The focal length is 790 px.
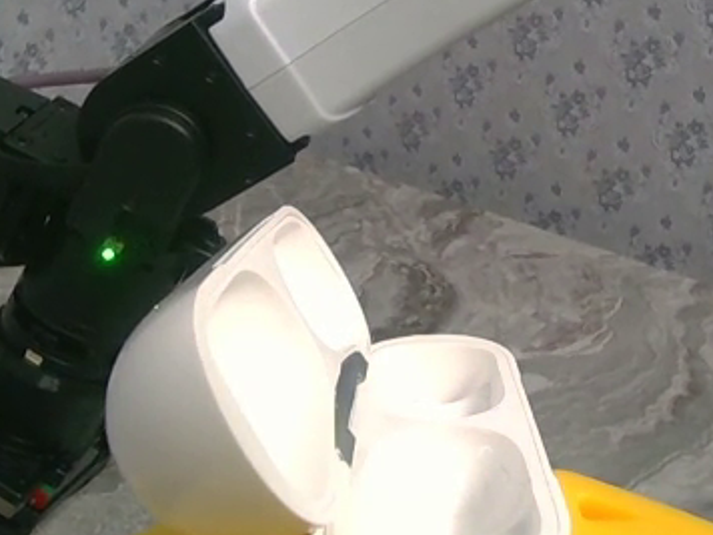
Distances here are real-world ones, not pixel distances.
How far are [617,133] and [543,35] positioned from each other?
0.12 meters

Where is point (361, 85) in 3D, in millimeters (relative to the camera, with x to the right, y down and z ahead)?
(2, -62, 265)

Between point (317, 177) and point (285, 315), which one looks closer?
point (285, 315)

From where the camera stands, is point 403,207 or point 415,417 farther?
point 403,207

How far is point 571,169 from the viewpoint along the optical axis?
77.8cm

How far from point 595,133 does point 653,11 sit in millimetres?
129

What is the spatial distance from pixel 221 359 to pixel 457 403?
0.04 meters

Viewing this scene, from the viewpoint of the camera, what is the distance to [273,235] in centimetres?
9.0

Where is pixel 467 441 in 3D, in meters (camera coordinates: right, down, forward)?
(0.011, 0.017, 0.077)

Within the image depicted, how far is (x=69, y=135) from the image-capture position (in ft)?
1.01

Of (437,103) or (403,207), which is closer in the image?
(403,207)

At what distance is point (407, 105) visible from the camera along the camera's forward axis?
857mm

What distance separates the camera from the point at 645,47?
2.265 feet

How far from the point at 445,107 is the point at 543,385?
388mm

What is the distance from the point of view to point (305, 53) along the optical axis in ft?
0.85

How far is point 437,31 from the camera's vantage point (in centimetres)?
25.7

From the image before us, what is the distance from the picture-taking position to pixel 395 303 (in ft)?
2.04

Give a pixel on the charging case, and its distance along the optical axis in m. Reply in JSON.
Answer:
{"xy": [443, 511], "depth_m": 0.069}
